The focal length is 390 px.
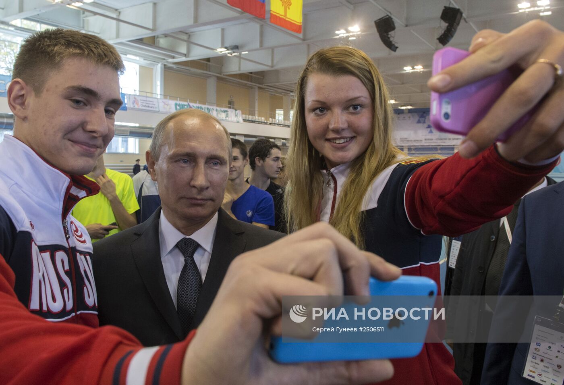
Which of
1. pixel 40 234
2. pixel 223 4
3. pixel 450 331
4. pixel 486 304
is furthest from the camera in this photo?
pixel 223 4

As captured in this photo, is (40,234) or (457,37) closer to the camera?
(40,234)

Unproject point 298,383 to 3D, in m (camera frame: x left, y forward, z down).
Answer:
(-0.02, 0.57, 0.28)

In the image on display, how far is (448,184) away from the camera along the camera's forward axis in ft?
3.01

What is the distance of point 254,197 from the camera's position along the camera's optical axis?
4.02 metres

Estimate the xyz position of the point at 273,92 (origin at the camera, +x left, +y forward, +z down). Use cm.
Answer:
(50, 2258, -579)

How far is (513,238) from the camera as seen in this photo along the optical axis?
1696 millimetres

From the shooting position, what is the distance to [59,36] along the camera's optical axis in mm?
1200

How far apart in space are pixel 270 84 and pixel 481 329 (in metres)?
19.7

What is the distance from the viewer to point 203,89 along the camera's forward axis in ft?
62.2

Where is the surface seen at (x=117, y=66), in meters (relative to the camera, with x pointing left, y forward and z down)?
(0.55, 1.29, -0.42)

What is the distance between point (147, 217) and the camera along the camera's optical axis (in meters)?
4.01

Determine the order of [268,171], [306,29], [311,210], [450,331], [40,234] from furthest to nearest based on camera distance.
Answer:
[306,29] → [268,171] → [450,331] → [311,210] → [40,234]

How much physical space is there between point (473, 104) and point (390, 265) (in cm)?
25

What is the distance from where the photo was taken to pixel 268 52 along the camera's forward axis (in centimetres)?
1616

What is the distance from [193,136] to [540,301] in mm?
1557

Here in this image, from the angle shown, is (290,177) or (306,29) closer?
(290,177)

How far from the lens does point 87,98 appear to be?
1.18 meters

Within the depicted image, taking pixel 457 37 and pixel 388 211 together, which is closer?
pixel 388 211

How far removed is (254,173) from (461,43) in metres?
10.9

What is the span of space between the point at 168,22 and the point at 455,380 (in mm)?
12410

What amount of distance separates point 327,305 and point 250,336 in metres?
0.10

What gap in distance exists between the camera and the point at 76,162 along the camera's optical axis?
1.18 meters
